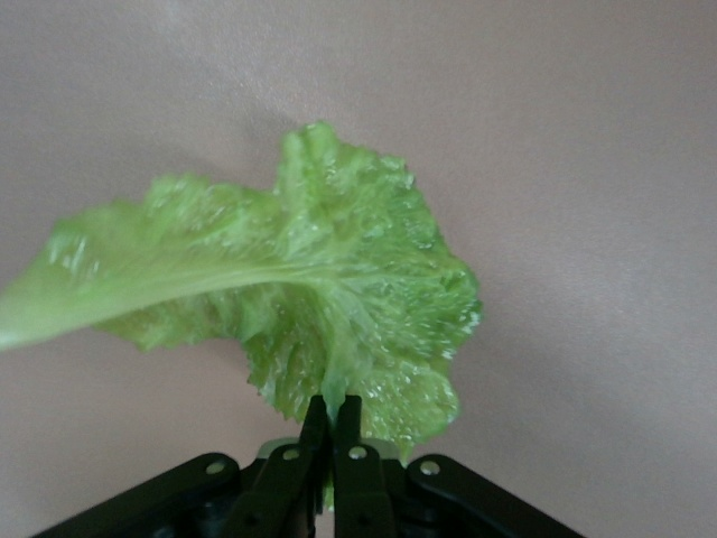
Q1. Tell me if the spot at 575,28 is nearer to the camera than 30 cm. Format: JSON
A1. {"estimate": true}

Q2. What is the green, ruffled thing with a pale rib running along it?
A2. It is a lettuce leaf.

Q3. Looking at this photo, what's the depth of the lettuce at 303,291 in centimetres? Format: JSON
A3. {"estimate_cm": 15.6}

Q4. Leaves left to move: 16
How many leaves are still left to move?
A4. 16 leaves

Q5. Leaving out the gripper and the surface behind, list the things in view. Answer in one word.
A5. Lettuce

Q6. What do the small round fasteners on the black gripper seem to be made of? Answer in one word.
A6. Metal

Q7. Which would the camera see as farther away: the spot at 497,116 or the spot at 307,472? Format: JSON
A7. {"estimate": "spot at 497,116"}

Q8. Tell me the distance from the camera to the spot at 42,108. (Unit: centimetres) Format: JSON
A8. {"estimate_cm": 18.0}

